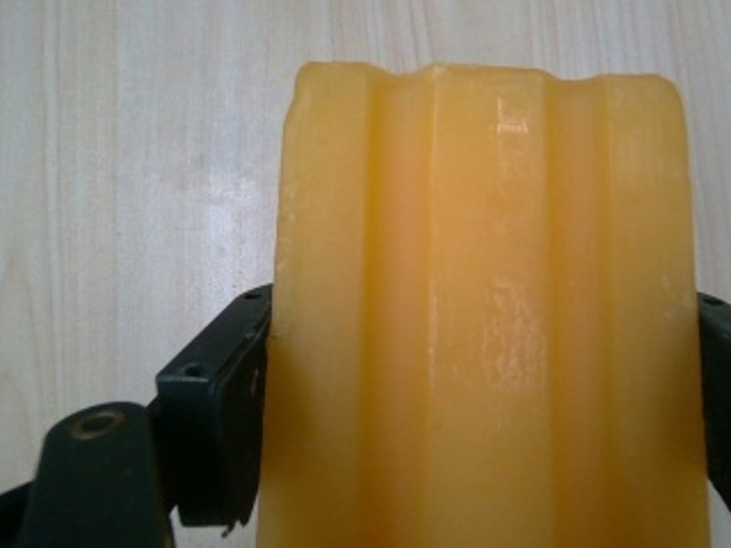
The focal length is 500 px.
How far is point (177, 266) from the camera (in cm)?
17.8
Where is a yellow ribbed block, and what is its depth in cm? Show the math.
Location: (483, 412)
Endpoints: (275, 305), (695, 305)
Size in pixels = 695 - 275 = 420 px
Physical size ≈ 6.5 cm
Distance from the camera = focal length × physical size / size in pixels = 500 × 6.5 / 420 = 7.7 cm
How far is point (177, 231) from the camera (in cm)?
18.0
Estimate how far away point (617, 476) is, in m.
0.07
